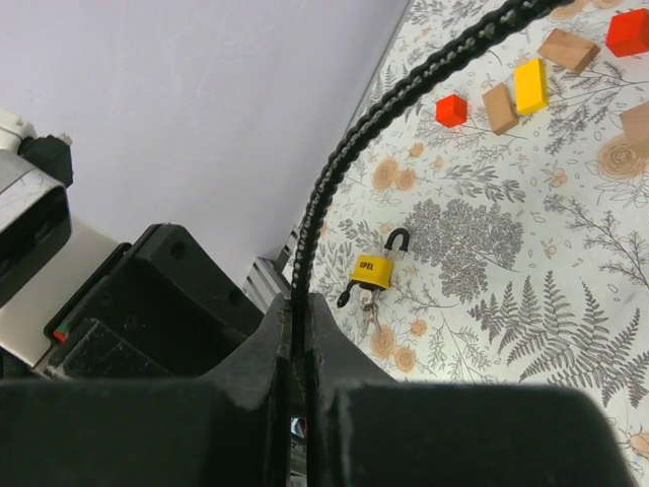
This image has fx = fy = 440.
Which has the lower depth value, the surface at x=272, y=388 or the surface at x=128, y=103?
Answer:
surface at x=272, y=388
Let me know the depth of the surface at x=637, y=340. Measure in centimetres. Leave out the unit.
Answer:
33
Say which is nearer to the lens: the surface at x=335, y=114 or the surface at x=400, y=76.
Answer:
surface at x=400, y=76
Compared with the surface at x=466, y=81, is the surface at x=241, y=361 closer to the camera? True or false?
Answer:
True
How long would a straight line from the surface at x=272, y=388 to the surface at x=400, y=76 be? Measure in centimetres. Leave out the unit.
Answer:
61
